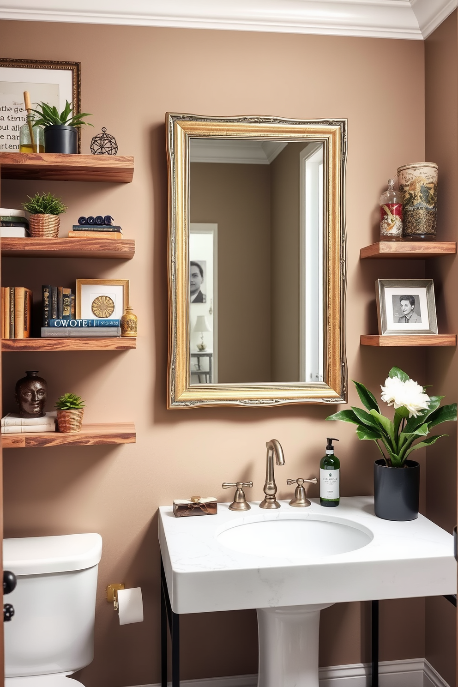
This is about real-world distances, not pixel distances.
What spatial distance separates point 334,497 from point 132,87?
1509 mm

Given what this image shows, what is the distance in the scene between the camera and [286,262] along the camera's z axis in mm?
1993

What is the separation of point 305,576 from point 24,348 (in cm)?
101

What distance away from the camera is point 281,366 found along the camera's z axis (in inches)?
78.4

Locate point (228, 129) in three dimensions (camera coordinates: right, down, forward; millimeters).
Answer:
(-2, -708, 1922)

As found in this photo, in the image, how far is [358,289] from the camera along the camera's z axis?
6.72 feet

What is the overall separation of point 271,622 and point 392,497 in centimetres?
52

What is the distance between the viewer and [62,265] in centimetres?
188

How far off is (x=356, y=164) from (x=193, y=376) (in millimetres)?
937

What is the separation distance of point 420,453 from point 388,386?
18.0 inches

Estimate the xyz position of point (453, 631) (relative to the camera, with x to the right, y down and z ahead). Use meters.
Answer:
(0.74, 0.94, 1.90)

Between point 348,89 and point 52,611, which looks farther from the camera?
point 348,89

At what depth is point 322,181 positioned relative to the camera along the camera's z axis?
78.4 inches

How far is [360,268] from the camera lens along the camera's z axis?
2049 mm

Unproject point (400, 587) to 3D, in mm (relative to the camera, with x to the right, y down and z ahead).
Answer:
(450, 643, 1523)

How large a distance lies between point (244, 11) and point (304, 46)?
24cm

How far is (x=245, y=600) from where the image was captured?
1452 millimetres

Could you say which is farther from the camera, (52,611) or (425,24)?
(425,24)

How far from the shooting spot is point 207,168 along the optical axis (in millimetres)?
1927

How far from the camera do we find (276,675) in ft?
5.47
